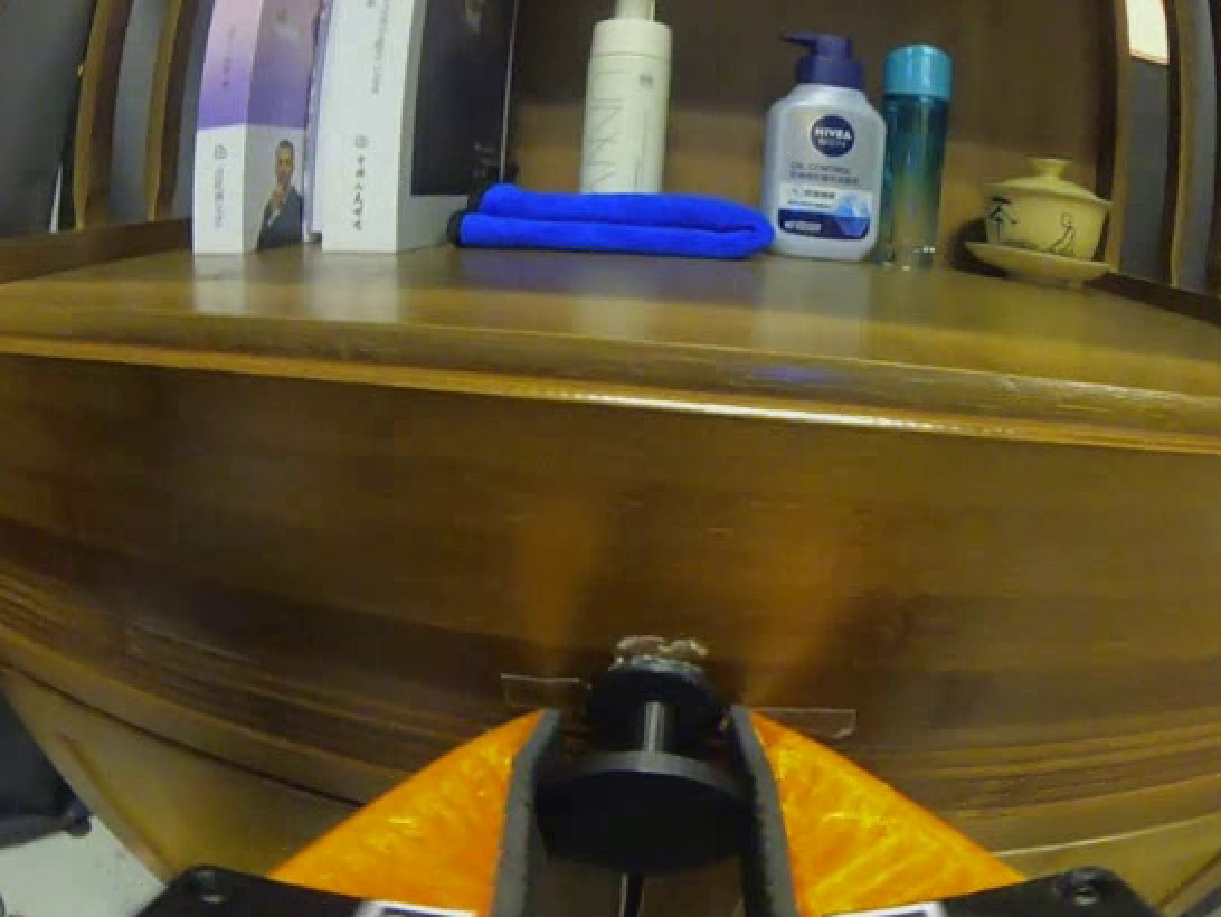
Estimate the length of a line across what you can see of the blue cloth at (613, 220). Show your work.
Actual size: about 13.1 cm
Edge pixels: (464, 214), (768, 228)
Size in pixels = sqrt((768 - 464)^2 + (228 - 214)^2) = 304 px
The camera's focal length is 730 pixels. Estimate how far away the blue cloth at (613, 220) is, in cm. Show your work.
Distance from the camera = focal length * actual size / size in pixels = 730 * 13.1 / 304 = 31.5 cm
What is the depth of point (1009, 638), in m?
0.13
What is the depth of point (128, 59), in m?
0.22
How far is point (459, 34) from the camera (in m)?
0.29
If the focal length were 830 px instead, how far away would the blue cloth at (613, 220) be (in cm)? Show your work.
Distance from the camera = focal length * actual size / size in pixels = 830 * 13.1 / 304 = 35.8 cm
